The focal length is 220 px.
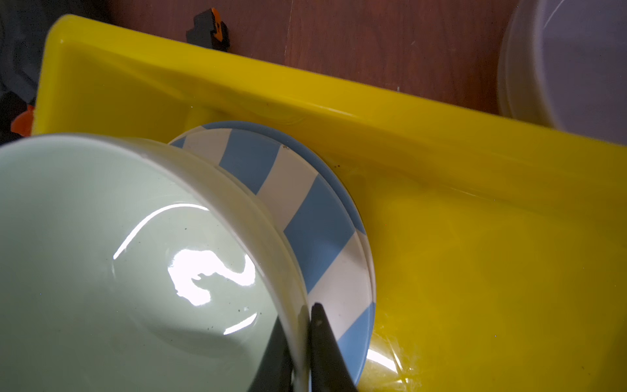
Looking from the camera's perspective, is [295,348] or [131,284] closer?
[295,348]

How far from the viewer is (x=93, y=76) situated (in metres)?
0.135

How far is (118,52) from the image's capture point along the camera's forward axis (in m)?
0.112

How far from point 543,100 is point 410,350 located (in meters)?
0.161

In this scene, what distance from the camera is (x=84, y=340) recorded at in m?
0.113

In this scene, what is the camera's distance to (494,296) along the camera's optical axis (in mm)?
145

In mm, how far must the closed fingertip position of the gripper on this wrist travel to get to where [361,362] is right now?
61

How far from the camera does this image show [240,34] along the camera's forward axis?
19.9 cm

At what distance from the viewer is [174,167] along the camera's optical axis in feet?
0.211

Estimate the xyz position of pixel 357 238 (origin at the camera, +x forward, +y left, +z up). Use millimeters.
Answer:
(125, -32, -25)

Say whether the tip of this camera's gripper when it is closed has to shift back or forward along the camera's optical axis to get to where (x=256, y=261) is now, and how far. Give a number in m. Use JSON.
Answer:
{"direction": "back", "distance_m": 0.031}

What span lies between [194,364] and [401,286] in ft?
0.459

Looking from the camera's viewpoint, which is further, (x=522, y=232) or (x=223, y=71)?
(x=522, y=232)

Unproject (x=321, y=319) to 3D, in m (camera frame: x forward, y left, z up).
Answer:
(0.081, -0.008, -0.045)

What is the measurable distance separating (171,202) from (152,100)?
4.15 inches

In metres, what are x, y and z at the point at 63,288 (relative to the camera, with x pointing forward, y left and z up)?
(0.109, 0.118, -0.045)

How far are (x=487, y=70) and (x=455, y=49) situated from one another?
0.080ft

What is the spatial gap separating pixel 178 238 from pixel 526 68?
17.4cm

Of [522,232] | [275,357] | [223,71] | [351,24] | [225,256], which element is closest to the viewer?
[275,357]

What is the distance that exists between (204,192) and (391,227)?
5.46 inches

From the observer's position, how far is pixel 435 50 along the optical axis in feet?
0.511

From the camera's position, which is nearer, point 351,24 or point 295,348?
point 295,348

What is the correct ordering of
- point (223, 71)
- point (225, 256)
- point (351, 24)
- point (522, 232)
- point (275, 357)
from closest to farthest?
point (275, 357), point (223, 71), point (225, 256), point (522, 232), point (351, 24)

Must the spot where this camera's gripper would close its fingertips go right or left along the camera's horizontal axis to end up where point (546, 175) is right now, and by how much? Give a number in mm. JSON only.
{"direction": "right", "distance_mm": 78}

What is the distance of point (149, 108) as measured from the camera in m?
0.171

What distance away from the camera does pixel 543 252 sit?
13.7 centimetres

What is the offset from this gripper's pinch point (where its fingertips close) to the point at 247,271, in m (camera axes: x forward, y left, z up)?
(0.021, 0.027, 0.011)
